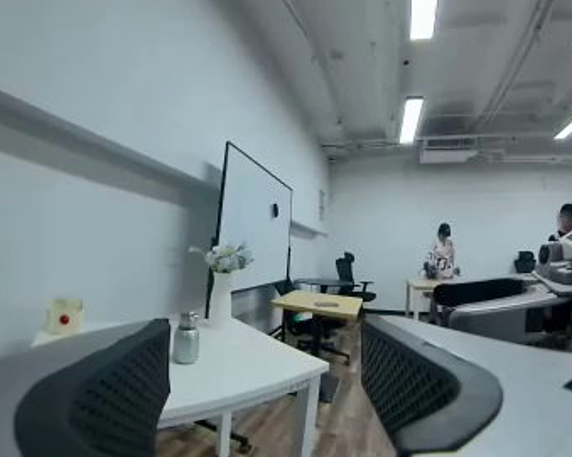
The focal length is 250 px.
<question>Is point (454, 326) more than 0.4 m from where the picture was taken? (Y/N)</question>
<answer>N.</answer>
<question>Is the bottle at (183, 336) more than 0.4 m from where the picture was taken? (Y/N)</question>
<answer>Y.</answer>
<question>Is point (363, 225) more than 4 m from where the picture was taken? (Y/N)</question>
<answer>Y.</answer>
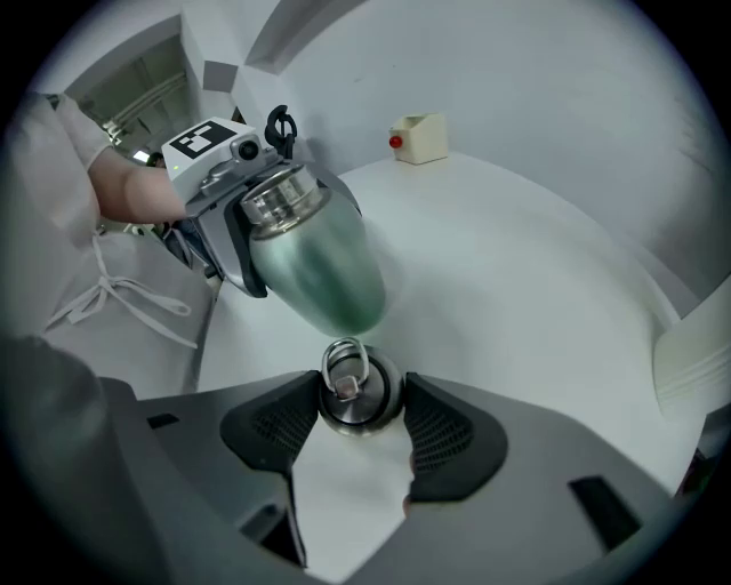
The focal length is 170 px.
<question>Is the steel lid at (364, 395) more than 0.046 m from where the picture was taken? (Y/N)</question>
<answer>Y.</answer>
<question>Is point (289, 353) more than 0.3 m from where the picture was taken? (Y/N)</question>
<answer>N.</answer>
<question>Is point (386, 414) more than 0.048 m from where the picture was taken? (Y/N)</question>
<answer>Y.</answer>
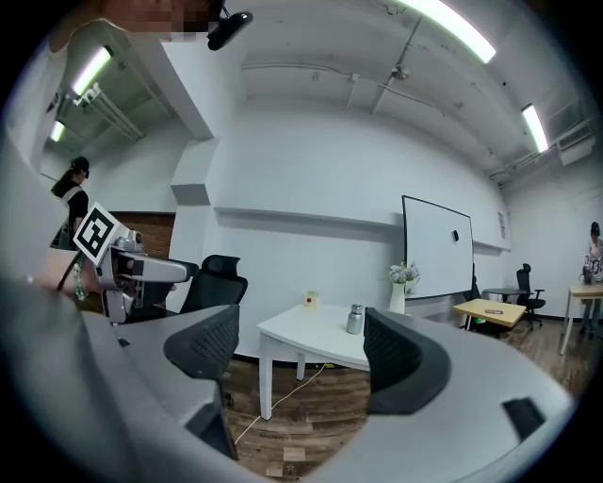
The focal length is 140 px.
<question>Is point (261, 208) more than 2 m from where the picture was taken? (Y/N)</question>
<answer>N.</answer>
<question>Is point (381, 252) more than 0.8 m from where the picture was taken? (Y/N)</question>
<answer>Y.</answer>
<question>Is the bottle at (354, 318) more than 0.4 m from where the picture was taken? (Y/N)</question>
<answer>Y.</answer>
